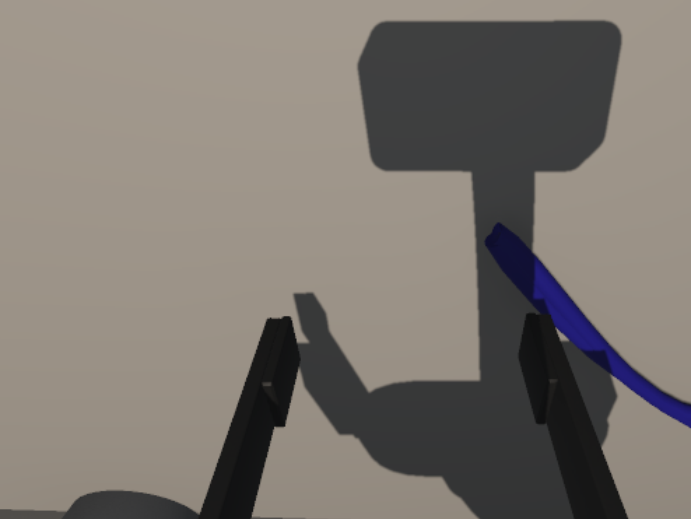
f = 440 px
Tell the distance of the fingers tips to the surface at <652, 91>. Use mm. Leave out the unit.
Answer:
82
